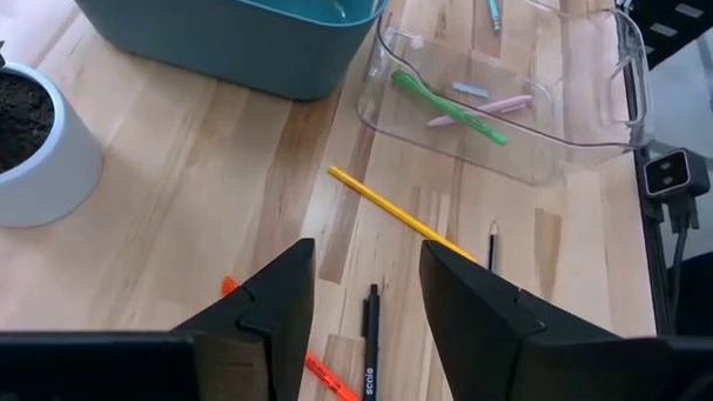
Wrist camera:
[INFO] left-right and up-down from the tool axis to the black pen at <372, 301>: Right: 0.017 metres; down: 0.137 metres.
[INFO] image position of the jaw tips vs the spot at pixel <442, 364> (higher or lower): Higher.
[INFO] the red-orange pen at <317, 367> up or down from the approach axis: Down.
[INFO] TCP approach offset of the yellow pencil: 0.246 metres.
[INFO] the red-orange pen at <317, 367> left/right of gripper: Left.
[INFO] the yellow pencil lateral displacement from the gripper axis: Left: 0.015 metres.
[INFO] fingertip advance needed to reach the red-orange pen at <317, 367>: 0.131 metres.
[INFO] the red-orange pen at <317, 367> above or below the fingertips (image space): Below.
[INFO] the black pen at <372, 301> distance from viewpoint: 0.316 metres.
